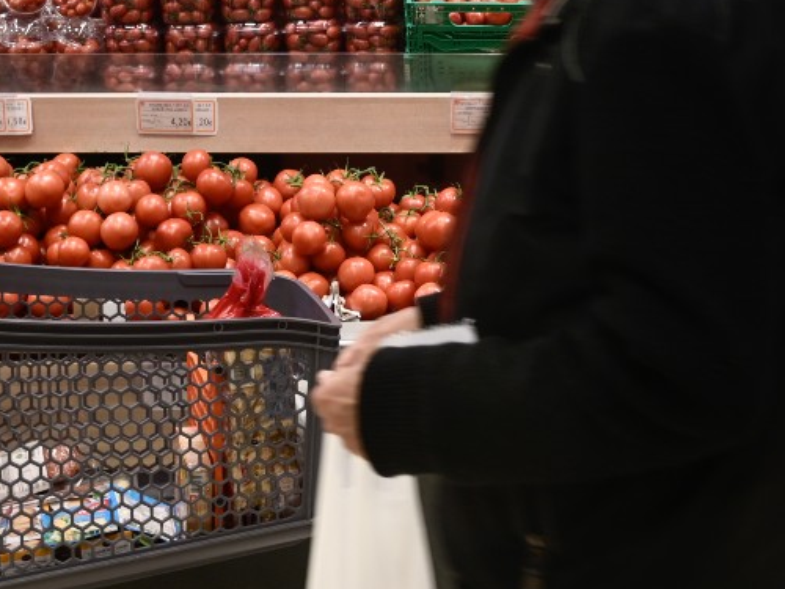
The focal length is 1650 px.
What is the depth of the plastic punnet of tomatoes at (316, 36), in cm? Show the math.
Edges: (283, 35), (343, 35)
Physical size ≈ 14.6 cm
Apparent size = 343 − 283 = 60 px
Depth = focal length × physical size / apparent size = 1650 × 14.6 / 60 = 401.5 cm
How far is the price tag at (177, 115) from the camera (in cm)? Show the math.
Edges: (136, 114), (218, 115)
Physical size ≈ 17.0 cm
Apparent size = √((218 − 136)² + (115 − 114)²) = 82 px
Depth = focal length × physical size / apparent size = 1650 × 17.0 / 82 = 342.1 cm
